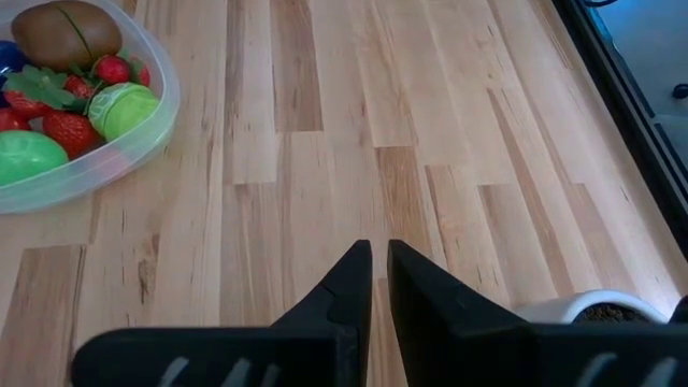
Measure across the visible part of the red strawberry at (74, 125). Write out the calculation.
Real span ≈ 2.5 cm
Edge pixels: (58, 142), (84, 116)
Span in the image = √((84 − 58)² + (142 − 116)²) = 37 px
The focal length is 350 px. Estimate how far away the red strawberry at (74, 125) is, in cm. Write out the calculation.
Distance from the camera = focal length × real span / span in the image = 350 × 2.5 / 37 = 23.6 cm
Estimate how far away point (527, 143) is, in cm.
34.7
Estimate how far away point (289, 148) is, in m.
0.31
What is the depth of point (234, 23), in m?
0.36
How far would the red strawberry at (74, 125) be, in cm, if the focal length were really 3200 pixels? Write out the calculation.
Distance from the camera = focal length × real span / span in the image = 3200 × 2.5 / 37 = 216.2 cm
